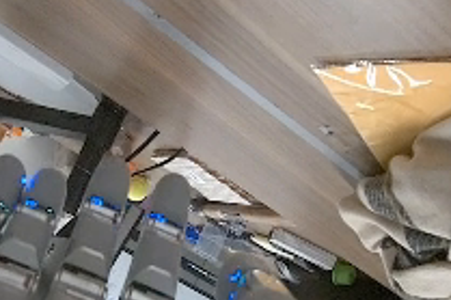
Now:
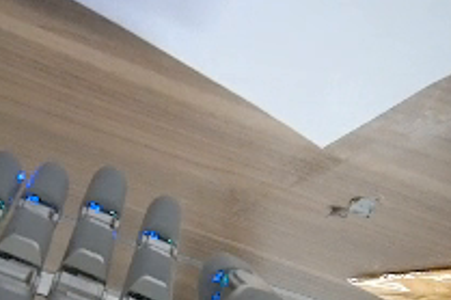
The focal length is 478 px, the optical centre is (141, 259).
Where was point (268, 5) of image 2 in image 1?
out of view
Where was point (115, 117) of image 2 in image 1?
out of view
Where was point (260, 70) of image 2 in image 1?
out of view
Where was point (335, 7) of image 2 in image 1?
out of view
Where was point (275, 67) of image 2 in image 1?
out of view
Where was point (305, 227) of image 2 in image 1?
out of view
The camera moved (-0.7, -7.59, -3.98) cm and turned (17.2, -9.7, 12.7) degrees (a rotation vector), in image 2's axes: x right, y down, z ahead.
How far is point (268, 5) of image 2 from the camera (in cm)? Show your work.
Same point in image 1: out of view, so can't triangulate
Depth by eye ~ 18.0 cm
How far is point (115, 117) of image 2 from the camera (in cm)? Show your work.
Same point in image 1: out of view, so can't triangulate
Depth by eye ~ 28.1 cm
